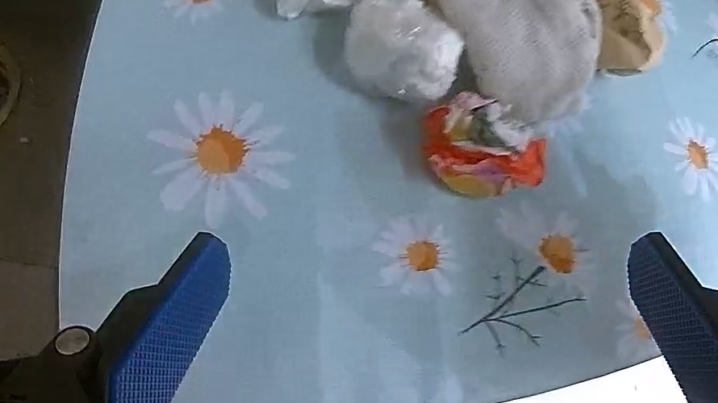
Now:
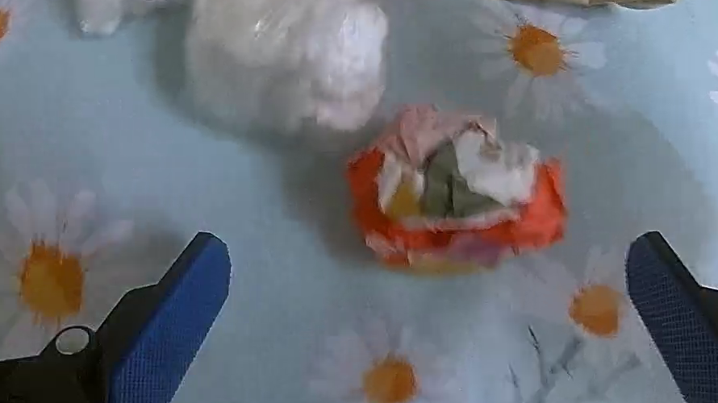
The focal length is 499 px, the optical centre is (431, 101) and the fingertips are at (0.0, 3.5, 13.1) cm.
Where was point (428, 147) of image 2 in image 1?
[474, 106]
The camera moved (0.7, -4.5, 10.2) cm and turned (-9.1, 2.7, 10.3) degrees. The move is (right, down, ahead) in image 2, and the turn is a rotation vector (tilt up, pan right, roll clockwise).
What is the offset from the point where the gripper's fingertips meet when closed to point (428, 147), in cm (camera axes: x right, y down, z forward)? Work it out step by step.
Match in image 1: (474, 106)
Lens distortion: small
With the camera's turn undone = (474, 106) rotated by (9.1, -2.7, -10.3) degrees = (444, 21)
Parallax in y = 21 - 147 = -126 px
Pixels from centre = 21 - 101 = -80 px
Depth = (focal length · move down - pixels from centre · move ahead) / parallax = (499 · (-4.5) - (-80) · 10.2) / (-126) = (-2245.5 - (-816)) / (-126) = -1429.5 / (-126) = 11.3 cm
Right of the camera = (x - centre x) · depth / focal length = (428 - 431) · 11.3 / 499 = -0.1 cm
Down from the camera = (y - centre y) · depth / focal length = (147 - 101) · 11.3 / 499 = 1.0 cm
From the fingertips = (right, down, depth) - fingertips = (-0.1, 1.0, 11.3) - (0.0, 3.5, 13.1) = (-0.1, -2.5, -1.8) cm
Between the fingers? no
